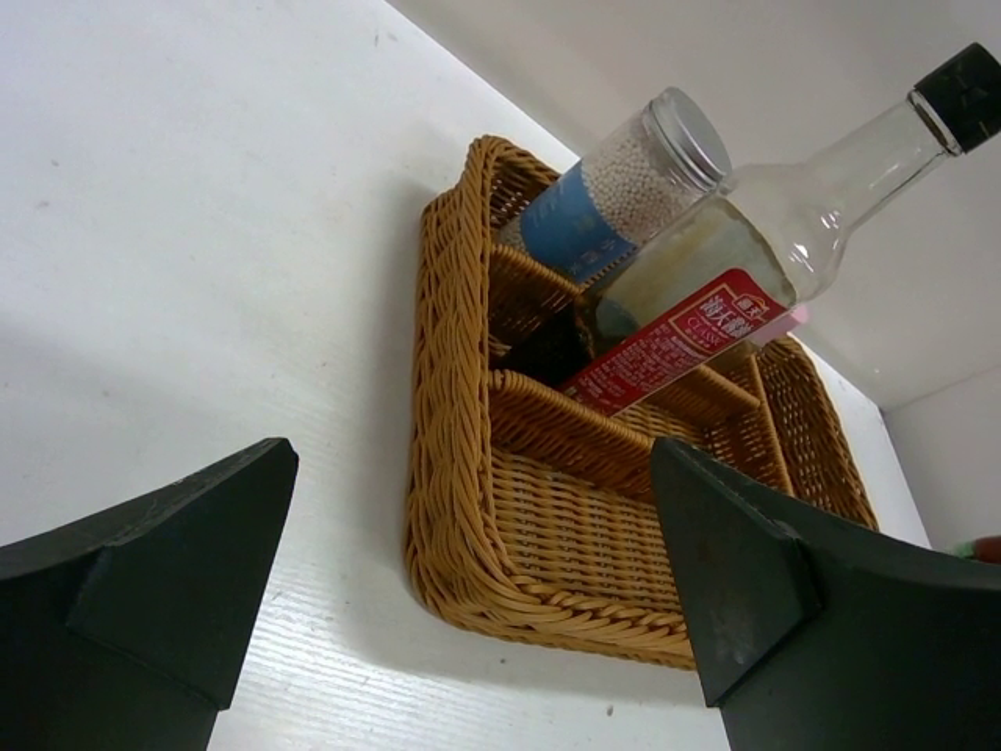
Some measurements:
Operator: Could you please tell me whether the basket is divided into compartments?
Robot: Yes, it is.
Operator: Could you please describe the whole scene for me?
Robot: A brown woven basket sits on a white surface near a pale wall. It holds a tall clear glass bottle with a red label and a clear container of small pale beads with a blue label. Two dark gripper fingers reach in from the lower corners.
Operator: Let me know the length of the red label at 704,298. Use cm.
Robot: 9.9 cm.
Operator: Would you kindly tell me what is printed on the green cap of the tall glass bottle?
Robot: The bottle's cap is actually black, with no clear print visible.
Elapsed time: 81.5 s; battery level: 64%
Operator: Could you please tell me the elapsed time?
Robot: 81.5 s
